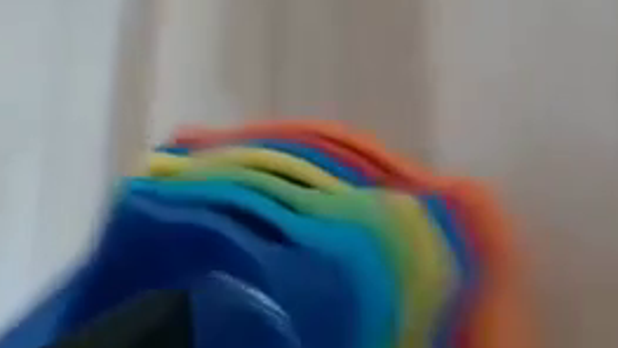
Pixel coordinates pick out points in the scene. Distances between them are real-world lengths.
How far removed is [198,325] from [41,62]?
0.160 meters

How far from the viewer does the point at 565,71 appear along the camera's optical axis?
166 mm

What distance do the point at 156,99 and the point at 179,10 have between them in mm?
27

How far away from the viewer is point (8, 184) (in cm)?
25.2

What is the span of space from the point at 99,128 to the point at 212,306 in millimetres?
125

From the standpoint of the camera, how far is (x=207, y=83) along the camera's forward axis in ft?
0.713

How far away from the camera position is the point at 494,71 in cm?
17.5

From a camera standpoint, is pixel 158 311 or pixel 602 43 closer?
pixel 158 311

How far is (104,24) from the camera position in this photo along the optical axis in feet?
0.798

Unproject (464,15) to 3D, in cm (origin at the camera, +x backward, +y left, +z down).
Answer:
(-18.2, -3.7, -3.8)

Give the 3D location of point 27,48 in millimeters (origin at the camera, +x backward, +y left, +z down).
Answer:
(-260, 93, -41)

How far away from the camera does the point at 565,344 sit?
15.5 cm

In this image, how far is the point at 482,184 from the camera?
17.1 cm

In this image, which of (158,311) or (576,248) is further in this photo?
(576,248)

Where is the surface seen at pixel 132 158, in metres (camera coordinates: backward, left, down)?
(-0.226, 0.051, -0.004)

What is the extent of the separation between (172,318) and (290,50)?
0.395ft

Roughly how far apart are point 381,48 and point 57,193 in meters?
0.113

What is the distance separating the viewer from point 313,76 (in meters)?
0.200

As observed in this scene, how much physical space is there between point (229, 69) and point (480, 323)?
9.9cm

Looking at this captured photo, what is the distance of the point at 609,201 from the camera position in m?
0.156
